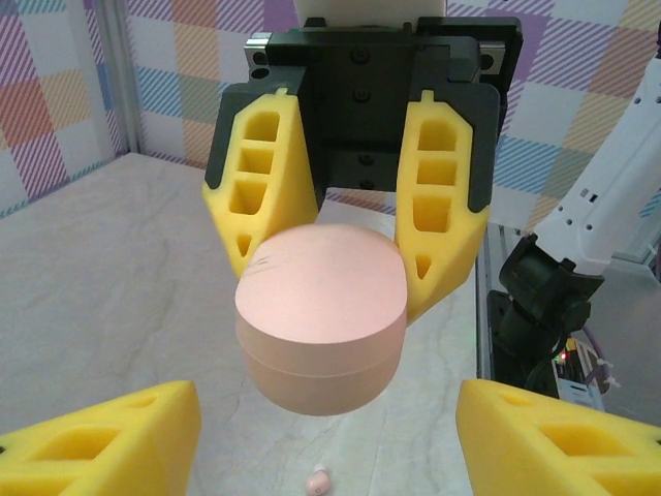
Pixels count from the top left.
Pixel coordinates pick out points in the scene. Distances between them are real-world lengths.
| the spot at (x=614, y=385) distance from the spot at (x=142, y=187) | 767 millimetres |
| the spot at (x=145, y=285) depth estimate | 523 millimetres |
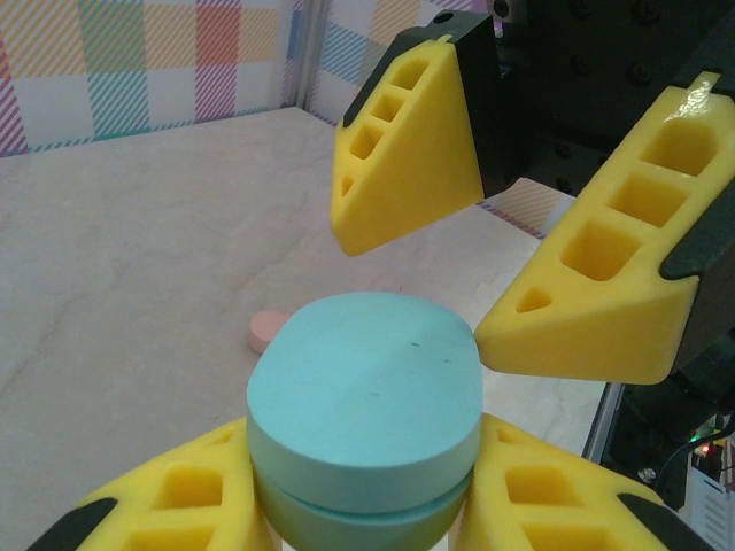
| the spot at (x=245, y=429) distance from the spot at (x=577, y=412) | 459 millimetres |
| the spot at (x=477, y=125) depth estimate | 143 millimetres |
